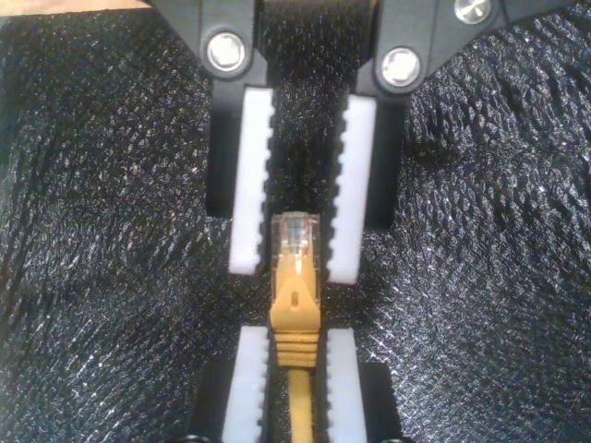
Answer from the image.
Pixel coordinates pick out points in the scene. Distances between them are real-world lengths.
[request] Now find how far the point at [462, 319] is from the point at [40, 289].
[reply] 30.0 centimeters
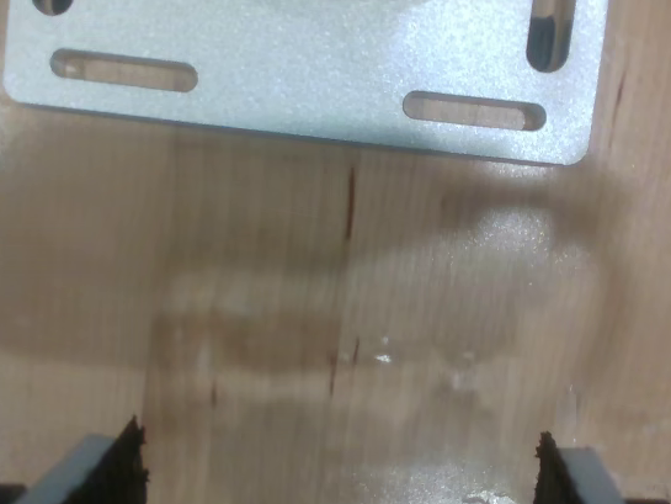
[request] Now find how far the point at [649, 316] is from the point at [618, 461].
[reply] 3.6 centimeters
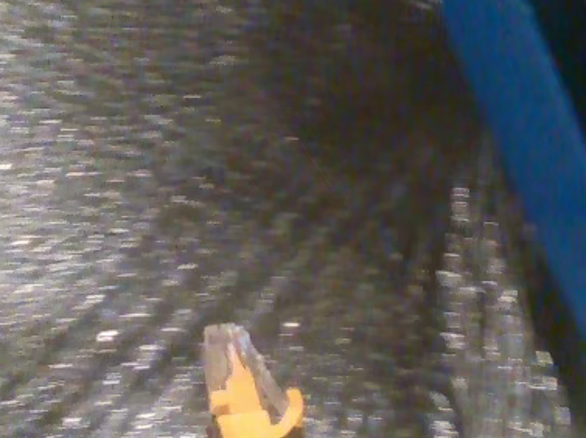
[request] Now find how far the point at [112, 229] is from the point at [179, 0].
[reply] 10.5 centimeters
